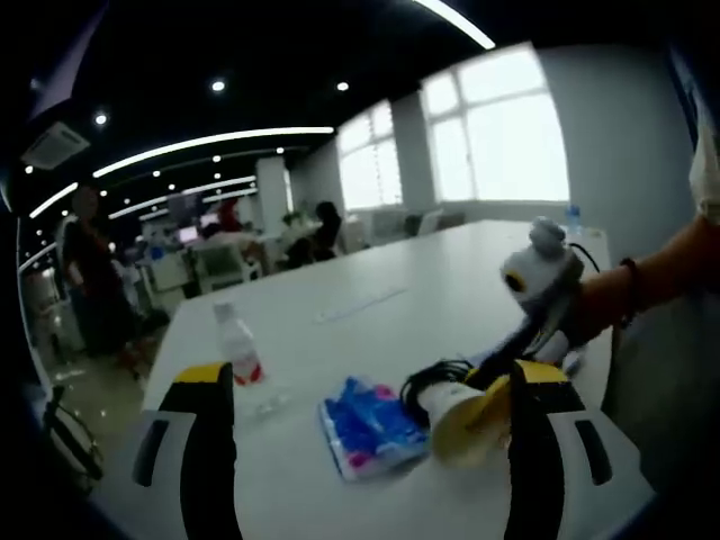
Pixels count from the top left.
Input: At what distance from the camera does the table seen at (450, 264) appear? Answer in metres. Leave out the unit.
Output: 0.86
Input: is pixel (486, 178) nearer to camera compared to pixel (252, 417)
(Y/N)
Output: N.
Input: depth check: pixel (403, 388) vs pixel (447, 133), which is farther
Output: pixel (447, 133)
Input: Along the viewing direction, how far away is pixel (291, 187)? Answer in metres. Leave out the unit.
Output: 6.01
